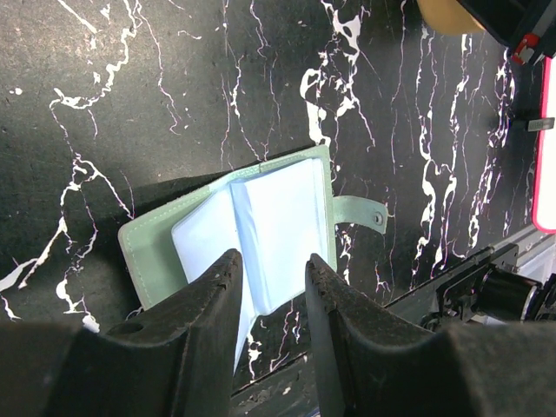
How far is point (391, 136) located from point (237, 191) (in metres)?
0.158

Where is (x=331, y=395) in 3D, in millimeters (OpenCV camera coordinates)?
(11, 39, 77)

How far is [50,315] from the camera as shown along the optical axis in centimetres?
18.0

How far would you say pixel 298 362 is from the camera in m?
0.302

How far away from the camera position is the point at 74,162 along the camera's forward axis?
0.173 meters

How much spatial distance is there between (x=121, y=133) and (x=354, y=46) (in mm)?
173

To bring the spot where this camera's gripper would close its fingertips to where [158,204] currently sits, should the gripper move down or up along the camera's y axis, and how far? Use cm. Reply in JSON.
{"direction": "up", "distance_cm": 2.1}

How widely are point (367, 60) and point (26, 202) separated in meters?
0.235

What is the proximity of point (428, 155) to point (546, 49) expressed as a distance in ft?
0.514

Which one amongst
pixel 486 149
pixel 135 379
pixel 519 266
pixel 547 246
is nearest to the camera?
pixel 135 379

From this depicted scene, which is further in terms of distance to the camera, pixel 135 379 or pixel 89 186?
pixel 89 186

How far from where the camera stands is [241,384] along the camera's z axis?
10.55 inches

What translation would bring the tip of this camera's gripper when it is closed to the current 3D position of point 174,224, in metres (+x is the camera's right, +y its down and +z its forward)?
(-0.054, -0.010, 0.054)

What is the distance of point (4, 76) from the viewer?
0.151 meters

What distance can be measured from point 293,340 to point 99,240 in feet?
0.557

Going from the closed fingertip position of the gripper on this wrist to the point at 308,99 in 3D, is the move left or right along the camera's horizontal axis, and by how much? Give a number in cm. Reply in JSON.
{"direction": "right", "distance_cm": 2.3}

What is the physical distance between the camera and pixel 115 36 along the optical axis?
0.173m

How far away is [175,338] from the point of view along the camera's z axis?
62 mm

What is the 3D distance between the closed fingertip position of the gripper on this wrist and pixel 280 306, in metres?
0.136

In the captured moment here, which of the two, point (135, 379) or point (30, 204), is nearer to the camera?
point (135, 379)

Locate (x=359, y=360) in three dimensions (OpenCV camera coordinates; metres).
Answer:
(0.011, 0.021, 0.052)

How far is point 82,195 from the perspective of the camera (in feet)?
0.584

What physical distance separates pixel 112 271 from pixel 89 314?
0.080ft

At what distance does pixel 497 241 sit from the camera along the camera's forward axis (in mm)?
498

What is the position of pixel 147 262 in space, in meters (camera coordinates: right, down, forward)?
(-0.067, 0.028, 0.193)

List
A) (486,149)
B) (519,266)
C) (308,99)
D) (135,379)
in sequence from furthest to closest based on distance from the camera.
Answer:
(519,266) > (486,149) > (308,99) > (135,379)

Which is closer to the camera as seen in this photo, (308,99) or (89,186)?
(89,186)
